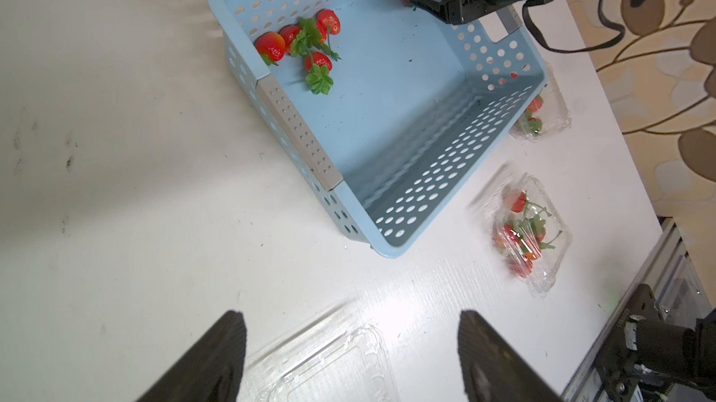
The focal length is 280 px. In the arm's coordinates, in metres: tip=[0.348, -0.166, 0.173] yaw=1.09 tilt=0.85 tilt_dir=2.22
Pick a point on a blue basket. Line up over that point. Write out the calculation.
Blue basket: pixel (385, 143)
Spot straight below the gripper: (270, 281)
Offset right in the picture ≈ 0.111 m
Offset up in the picture ≈ 0.128 m
Picture right, in the arm's axes = (cos(yaw), sin(yaw)) = (cos(1.09), sin(1.09)) = (0.462, 0.887)
Picture up, in the arm's axes = (-sin(yaw), cos(yaw)) = (-0.887, 0.462)
Move = offset right * picture right + offset up * picture up = 0.111 * (0.462, 0.887) + 0.128 * (-0.887, 0.462) = (-0.062, 0.158) m
New position = tip + move = (0.348, -0.166) + (-0.062, 0.158) = (0.286, -0.008) m
Distance to move = sqrt((-0.062)^2 + 0.158^2) = 0.170 m
Already lined up (within 0.02 m)? 0.170 >= 0.02, so no
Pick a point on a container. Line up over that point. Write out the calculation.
Container: pixel (544, 119)
Spot straight below the gripper: (270, 281)
Offset right in the picture ≈ 0.339 m
Offset up in the picture ≈ 0.182 m
Picture right, in the arm's axes = (cos(yaw), sin(yaw)) = (cos(1.09), sin(1.09)) = (0.462, 0.887)
Picture up, in the arm's axes = (-sin(yaw), cos(yaw)) = (-0.887, 0.462)
Move = offset right * picture right + offset up * picture up = 0.339 * (0.462, 0.887) + 0.182 * (-0.887, 0.462) = (-0.005, 0.385) m
New position = tip + move = (0.348, -0.166) + (-0.005, 0.385) = (0.343, 0.219) m
Distance to move = sqrt((-0.005)^2 + 0.385^2) = 0.385 m
Already lined up (within 0.02 m)? 0.385 >= 0.02, so no
